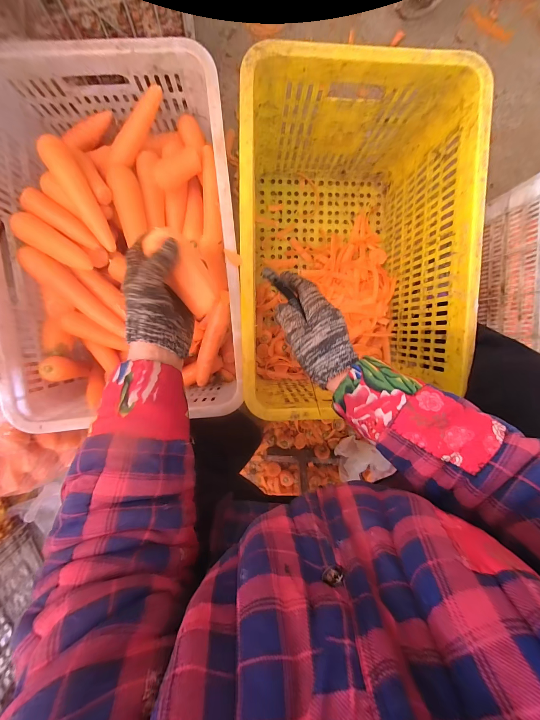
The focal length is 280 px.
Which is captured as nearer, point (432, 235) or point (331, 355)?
point (331, 355)

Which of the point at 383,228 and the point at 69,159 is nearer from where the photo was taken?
the point at 69,159

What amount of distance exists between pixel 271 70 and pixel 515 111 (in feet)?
2.283

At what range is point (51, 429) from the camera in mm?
426

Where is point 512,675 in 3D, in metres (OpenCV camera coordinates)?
(0.103, 0.134, 0.119)

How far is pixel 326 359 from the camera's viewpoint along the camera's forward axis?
0.290m

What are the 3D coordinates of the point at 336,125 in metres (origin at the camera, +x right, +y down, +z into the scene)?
(0.122, -0.429, 0.511)

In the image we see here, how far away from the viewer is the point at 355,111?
476 mm

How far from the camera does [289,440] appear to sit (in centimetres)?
71.2

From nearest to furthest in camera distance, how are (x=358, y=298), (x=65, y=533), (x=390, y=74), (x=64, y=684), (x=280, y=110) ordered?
(x=64, y=684) → (x=65, y=533) → (x=390, y=74) → (x=280, y=110) → (x=358, y=298)

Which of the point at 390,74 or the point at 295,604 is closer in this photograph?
the point at 295,604

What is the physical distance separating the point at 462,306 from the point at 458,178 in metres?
0.205

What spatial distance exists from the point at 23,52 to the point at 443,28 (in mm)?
852

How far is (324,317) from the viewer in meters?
0.294

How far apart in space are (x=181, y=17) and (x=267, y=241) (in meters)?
0.389

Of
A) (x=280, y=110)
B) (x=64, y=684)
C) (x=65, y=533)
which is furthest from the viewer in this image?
(x=280, y=110)

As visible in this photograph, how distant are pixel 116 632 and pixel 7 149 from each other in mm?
655

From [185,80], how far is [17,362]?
0.499 meters

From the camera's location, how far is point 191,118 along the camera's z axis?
19.07 inches

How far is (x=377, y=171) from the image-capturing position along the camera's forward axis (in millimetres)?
642

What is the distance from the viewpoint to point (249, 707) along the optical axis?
0.124 metres

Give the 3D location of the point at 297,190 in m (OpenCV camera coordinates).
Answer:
(0.066, -0.409, 0.673)

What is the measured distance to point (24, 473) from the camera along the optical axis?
0.473 metres
